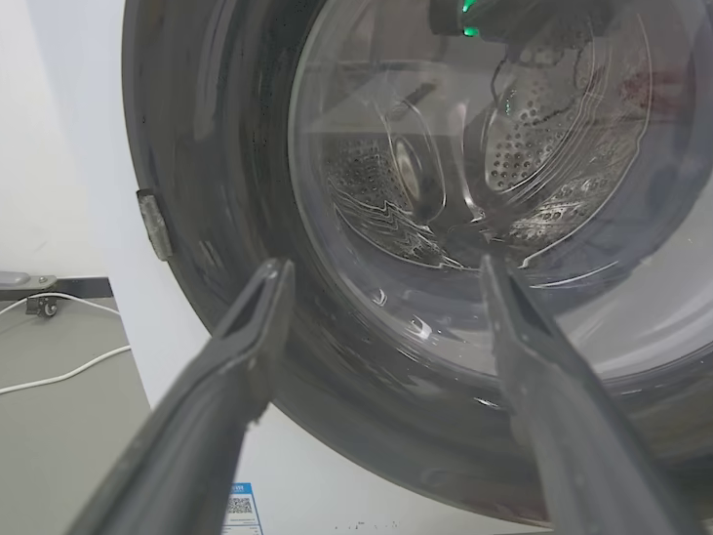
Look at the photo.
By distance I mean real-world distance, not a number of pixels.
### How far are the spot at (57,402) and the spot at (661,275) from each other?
Looks like 91.2 cm.

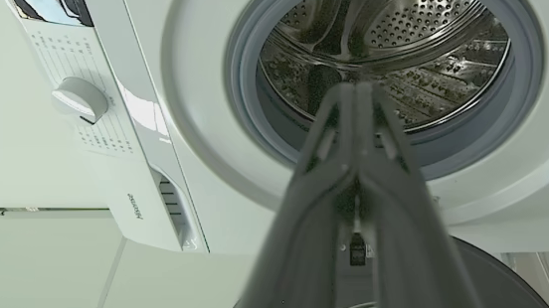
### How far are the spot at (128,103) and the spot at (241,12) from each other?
Looks like 16.9 cm.

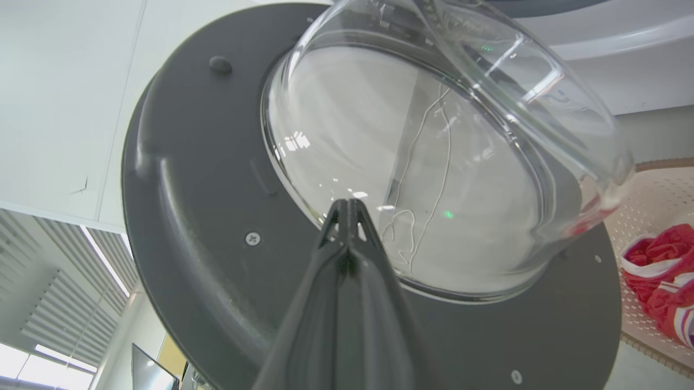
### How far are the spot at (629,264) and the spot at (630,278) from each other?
Looks like 2.0 cm.

